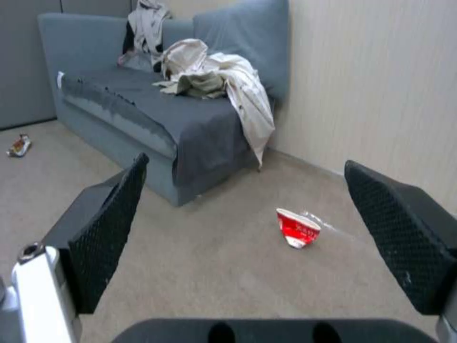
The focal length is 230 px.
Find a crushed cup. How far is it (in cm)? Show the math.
Position in the image: (297, 227)
Edge pixels: (279, 225), (317, 238)
Apparent size = sqrt((317 - 279)^2 + (238 - 225)^2) = 40 px
Actual size ≈ 13.2 cm
Depth = focal length * actual size / apparent size = 230 * 13.2 / 40 = 75.9 cm
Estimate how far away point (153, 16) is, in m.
1.642
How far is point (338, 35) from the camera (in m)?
1.113
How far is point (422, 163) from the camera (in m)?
1.023
